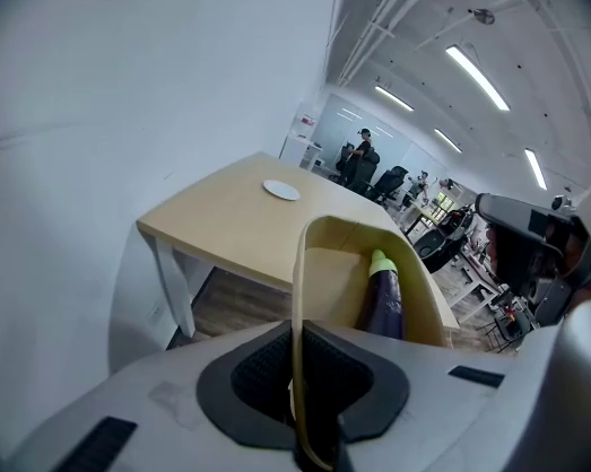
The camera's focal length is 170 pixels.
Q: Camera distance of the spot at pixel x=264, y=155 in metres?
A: 1.035
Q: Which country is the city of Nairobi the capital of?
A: Nairobi is the capital of Kenya.
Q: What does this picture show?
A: A gripper is holding a yellowish container with an eggplant-like item in it, near a pale wooden table in a workspace.
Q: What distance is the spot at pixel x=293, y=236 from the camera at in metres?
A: 0.460
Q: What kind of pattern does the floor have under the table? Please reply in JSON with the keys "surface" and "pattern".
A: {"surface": "floor", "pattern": "wood-grain planks"}
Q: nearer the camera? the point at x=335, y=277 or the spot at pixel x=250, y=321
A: point at x=335, y=277
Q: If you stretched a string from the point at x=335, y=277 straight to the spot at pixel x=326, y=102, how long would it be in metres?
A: 5.489
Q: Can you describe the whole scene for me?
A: A black gripper holds the edge of a yellowish open container with a dark purple eggplant-like item with a light green top inside. Behind it is a light wood-coloured table with a white round plate-like object on it, next to a white wall. Further back is an office-like room with black chairs, desks, people and bright ceiling lights.
